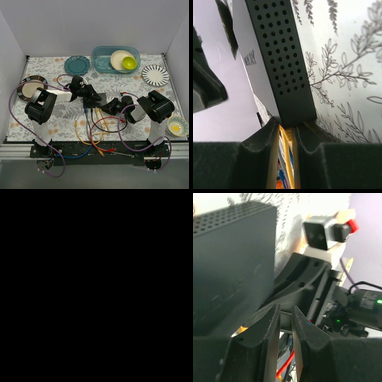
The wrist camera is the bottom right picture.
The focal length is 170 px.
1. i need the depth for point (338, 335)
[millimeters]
Around 313 mm.
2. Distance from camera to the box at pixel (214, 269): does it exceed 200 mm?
No.
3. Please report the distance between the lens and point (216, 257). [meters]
Point (216, 257) sits about 0.103 m away.
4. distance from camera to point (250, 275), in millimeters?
Depth: 145 mm.
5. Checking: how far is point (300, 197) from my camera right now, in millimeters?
I'd say 224 mm.
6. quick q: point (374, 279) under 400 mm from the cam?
No.
